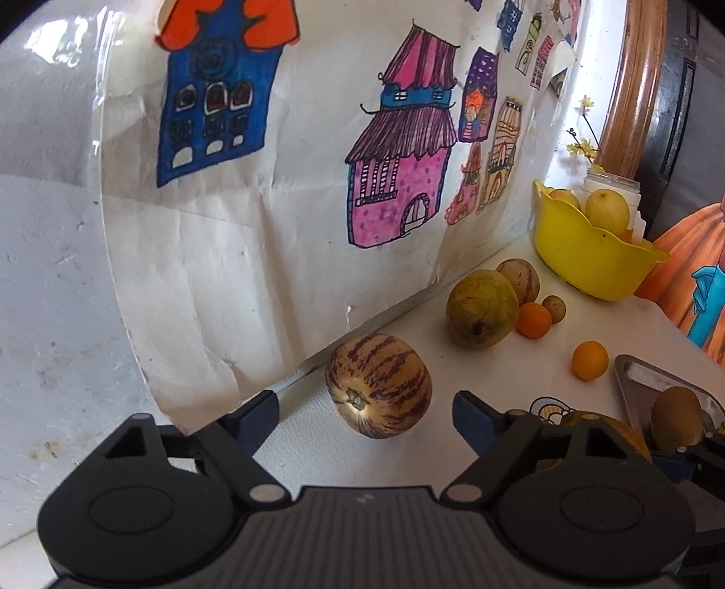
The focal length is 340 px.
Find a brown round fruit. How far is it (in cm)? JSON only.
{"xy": [379, 383], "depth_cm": 14.6}
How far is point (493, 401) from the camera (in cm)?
20.5
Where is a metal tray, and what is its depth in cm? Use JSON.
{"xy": [643, 381], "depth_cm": 25.0}
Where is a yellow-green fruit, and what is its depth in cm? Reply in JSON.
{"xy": [481, 309], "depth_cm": 21.5}
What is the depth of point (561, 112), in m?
0.36
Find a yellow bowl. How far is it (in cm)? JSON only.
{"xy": [605, 267], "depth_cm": 32.4}
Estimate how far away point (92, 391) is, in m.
0.09
